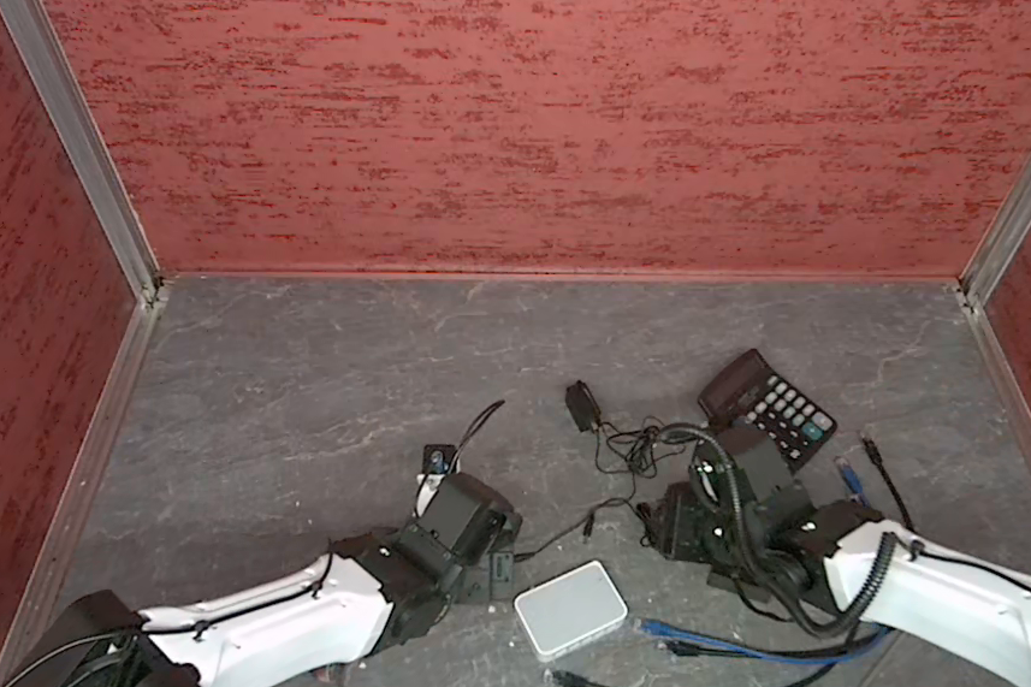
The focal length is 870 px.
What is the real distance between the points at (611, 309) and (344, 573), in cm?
68.0
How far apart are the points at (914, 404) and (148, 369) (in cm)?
99.4
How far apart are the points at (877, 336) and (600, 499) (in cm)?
47.6
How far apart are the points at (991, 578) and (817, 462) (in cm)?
51.0
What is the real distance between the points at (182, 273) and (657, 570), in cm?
79.9
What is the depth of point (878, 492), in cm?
102.3
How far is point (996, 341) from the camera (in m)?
1.252
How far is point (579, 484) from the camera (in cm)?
102.8
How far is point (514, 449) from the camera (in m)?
1.059
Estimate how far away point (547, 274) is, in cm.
127.7
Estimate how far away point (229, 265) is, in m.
1.271
